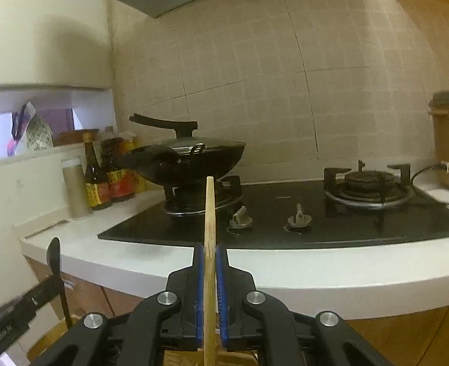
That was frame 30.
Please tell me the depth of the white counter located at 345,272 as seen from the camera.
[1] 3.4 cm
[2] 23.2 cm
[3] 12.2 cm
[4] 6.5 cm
2
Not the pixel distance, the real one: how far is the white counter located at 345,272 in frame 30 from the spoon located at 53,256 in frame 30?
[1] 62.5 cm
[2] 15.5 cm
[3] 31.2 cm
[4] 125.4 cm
3
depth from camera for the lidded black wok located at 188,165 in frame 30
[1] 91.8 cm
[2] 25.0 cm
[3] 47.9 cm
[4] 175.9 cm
3
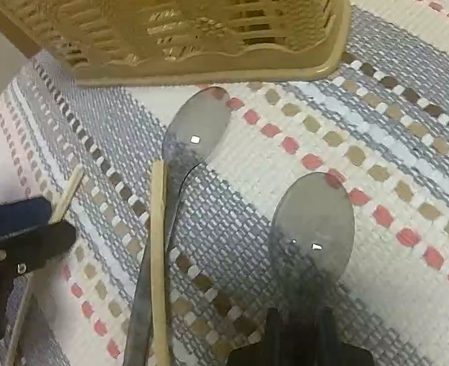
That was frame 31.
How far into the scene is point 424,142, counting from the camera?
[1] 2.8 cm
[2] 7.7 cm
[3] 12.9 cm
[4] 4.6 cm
3
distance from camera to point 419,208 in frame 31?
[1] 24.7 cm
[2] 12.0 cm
2
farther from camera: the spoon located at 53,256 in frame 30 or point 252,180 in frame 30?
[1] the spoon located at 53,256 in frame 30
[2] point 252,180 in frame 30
2
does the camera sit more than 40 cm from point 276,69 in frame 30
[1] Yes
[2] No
1
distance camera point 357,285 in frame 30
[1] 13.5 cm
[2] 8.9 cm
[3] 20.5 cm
3
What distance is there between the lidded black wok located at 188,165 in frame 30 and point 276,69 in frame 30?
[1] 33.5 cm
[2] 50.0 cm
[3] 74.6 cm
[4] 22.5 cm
2
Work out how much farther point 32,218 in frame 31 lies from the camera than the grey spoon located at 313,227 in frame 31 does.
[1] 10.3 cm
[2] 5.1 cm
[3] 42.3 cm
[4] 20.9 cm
2
